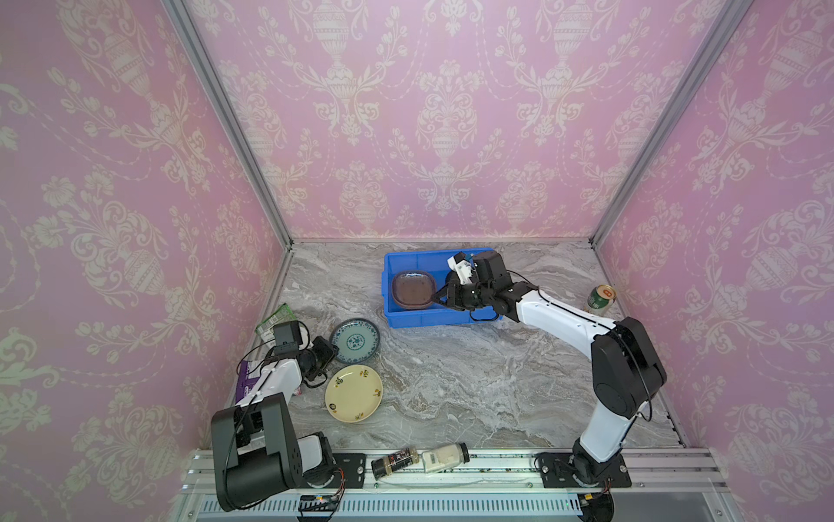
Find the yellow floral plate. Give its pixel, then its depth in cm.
(353, 393), 86.8 cm
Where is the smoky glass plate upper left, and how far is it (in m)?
(411, 289), 1.059 m
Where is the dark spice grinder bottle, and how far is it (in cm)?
(381, 467), 73.1 cm
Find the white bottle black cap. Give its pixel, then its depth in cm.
(446, 457), 74.6 cm
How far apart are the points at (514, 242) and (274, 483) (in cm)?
105.0
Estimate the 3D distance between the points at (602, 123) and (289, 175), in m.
0.971
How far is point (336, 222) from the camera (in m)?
1.212
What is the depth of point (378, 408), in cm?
83.7
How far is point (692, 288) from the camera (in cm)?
83.2
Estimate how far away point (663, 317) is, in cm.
93.4
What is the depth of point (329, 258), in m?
1.188
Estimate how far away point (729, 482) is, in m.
0.740
